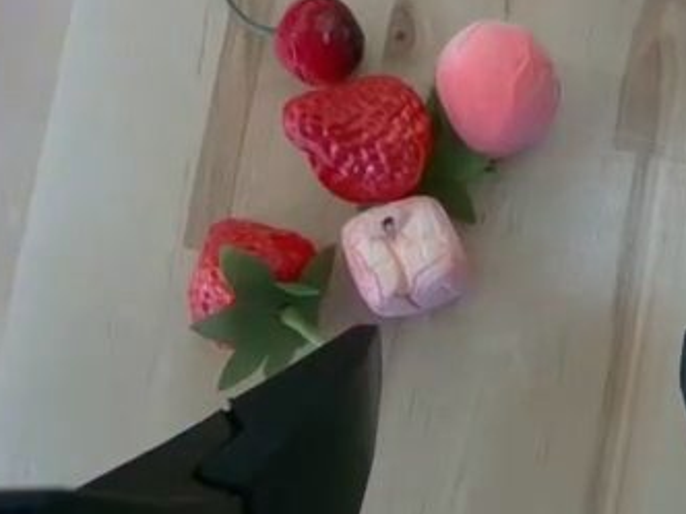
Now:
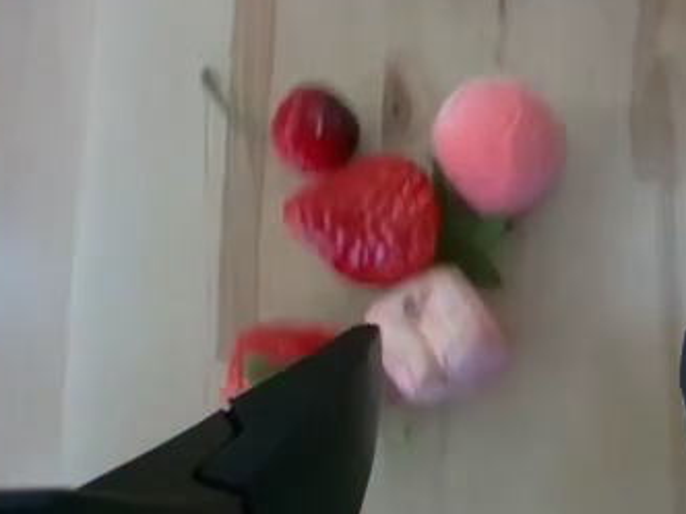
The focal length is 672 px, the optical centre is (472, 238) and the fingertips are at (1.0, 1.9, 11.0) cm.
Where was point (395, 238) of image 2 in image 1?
[387, 159]
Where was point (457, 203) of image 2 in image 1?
[450, 136]
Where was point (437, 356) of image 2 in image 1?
[407, 276]
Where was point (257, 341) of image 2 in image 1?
[232, 236]
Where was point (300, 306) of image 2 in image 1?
[278, 207]
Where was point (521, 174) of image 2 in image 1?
[517, 121]
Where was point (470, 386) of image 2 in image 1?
[431, 308]
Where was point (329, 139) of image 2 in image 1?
[334, 52]
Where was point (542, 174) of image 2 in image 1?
[535, 124]
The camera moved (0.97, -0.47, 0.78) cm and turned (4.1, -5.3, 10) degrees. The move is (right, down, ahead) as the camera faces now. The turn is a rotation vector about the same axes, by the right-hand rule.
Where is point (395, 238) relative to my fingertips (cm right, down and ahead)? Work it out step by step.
Match in image 1: (387, 159)
Lens distortion: small
With the camera's turn undone = (387, 159) rotated by (-4.1, 5.3, -10) degrees = (442, 218)
Disparity in x = 442 - 395 = 47 px
Pixels from centre = 442 - 472 = -30 px
Depth = (focal length · move right - pixels from centre · move ahead) / disparity = (672 · 0.97 - (-30) · 0.78) / 47 = (651.84 - (-23.4)) / 47 = 675.24 / 47 = 14.4 cm
Right of the camera = (x - centre x) · depth / focal length = (395 - 472) · 14.4 / 672 = -1.6 cm
Down from the camera = (y - centre y) · depth / focal length = (238 - 238) · 14.4 / 672 = 0.0 cm
From the fingertips = (right, down, depth) - fingertips = (-1.6, 0.0, 14.4) - (1.0, 1.9, 11.0) = (-2.6, -1.9, 3.4) cm
Between the fingers? no
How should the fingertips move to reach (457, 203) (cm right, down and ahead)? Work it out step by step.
Match in image 1: (450, 136)
Lens distortion: small
With the camera's turn undone = (450, 136) rotated by (-4.1, 5.3, -10) degrees = (499, 184)
Disparity in x = 499 - 457 = 42 px
Pixels from centre = 499 - 472 = 27 px
Depth = (focal length · move right - pixels from centre · move ahead) / disparity = (672 · 0.97 - 27 · 0.78) / 42 = (651.84 - 21.06) / 42 = 630.78 / 42 = 15.0 cm
Right of the camera = (x - centre x) · depth / focal length = (457 - 472) · 15.0 / 672 = -0.3 cm
Down from the camera = (y - centre y) · depth / focal length = (203 - 238) · 15.0 / 672 = -0.8 cm
From the fingertips = (right, down, depth) - fingertips = (-0.3, -0.8, 15.0) - (1.0, 1.9, 11.0) = (-1.3, -2.7, 4.0) cm
Between the fingers? no
